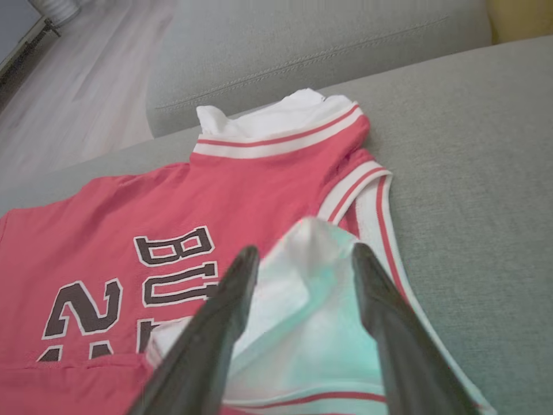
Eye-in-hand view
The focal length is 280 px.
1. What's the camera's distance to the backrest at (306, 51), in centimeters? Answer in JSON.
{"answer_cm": 41.4}
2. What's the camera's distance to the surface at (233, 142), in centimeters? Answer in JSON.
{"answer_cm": 26.0}
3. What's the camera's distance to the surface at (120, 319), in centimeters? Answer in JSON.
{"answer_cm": 20.4}
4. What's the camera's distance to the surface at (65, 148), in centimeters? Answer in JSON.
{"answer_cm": 132.7}
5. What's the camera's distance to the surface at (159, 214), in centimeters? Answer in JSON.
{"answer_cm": 25.5}
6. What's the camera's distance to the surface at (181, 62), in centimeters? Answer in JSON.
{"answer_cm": 49.8}
